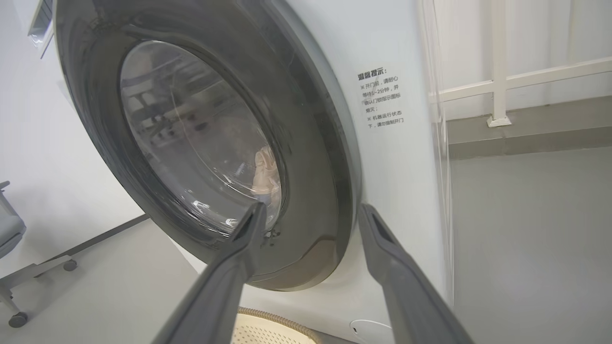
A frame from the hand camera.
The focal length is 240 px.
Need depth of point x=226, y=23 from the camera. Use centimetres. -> Roughly 17.5 centimetres.
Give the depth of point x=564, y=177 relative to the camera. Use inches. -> The depth is 23.4 inches.
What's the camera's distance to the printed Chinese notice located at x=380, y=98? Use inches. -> About 7.1 inches from the camera.
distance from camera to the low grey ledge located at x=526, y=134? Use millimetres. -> Somewhere near 703 millimetres.
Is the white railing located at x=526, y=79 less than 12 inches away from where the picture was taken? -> no
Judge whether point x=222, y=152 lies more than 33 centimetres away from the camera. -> yes
